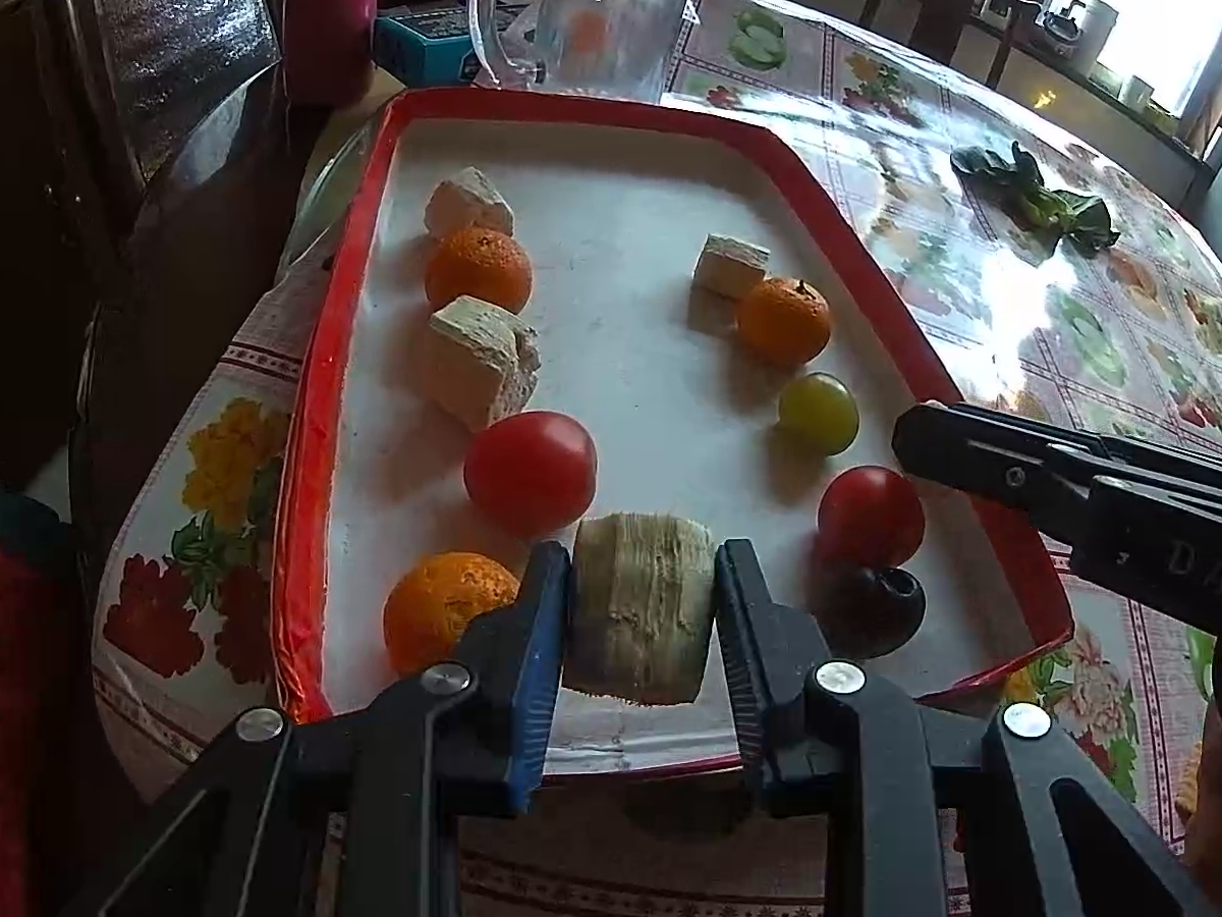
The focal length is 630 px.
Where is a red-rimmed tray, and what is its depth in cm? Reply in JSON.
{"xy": [617, 191], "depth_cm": 29.5}
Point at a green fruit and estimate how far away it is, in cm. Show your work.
Location: (815, 407)
Edges: (803, 441), (840, 380)
Size in pixels = √((840 − 803)² + (441 − 380)²) = 71 px
Physical size ≈ 2.4 cm
Depth = focal length × physical size ÷ size in pixels = 630 × 2.4 ÷ 71 = 21.3 cm
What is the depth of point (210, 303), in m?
0.236
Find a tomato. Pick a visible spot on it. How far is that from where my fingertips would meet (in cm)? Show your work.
Where the fingertips would meet: pixel (637, 560), depth ≈ 13.1 cm
Tomato: pixel (532, 467), depth ≈ 15.1 cm
Ahead = object depth − fingertip depth = 15.1 − 13.1 = 2.0 cm
Right of the fingertips ≈ -2.6 cm
Down from the fingertips ≈ -1.8 cm
Straight-line distance = √(ahead² + right² + down²) = √(2.0² + (-2.6)² + (-1.8)²) = 3.7 cm
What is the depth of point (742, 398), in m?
0.220
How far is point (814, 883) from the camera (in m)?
0.115
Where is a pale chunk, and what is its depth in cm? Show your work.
Location: (481, 357)
Edges: (449, 412), (506, 311)
Size in pixels = √((506 − 449)² + (412 − 311)²) = 116 px
Physical size ≈ 3.3 cm
Depth = focal length × physical size ÷ size in pixels = 630 × 3.3 ÷ 116 = 17.9 cm
